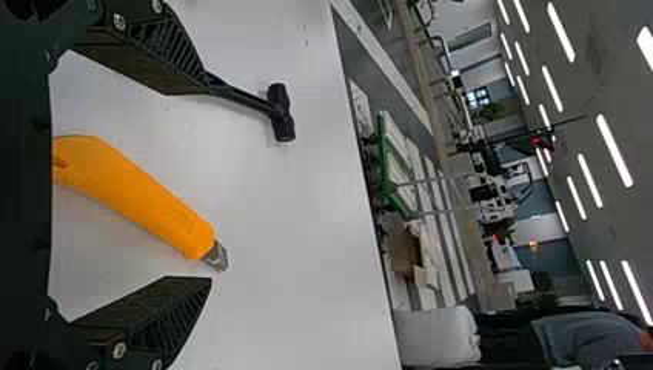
distance camera the spot at pixel (347,259)
Measure in m. Return JSON. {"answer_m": 0.47}
Any idea how far the spot at pixel (347,259) is from the spot at pixel (305,116)? Measure in m. Return JSON. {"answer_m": 0.21}
From where this photo was taken, how far away is the spot at pixel (402,324)? Measure in m. Return JSON. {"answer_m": 2.35}
Say the depth of the spot at pixel (612,185). Measure in m. Return JSON. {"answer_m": 6.09}
Which of the spot at pixel (619,74) or the spot at pixel (496,108) is the shorter distance from the camera? Return JSON. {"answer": "spot at pixel (619,74)"}
Give me the depth of the spot at pixel (305,116). Measure in m. Return JSON. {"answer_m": 0.49}
i need the depth for the spot at pixel (210,191)
Measure in m. Return JSON. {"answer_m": 0.29}
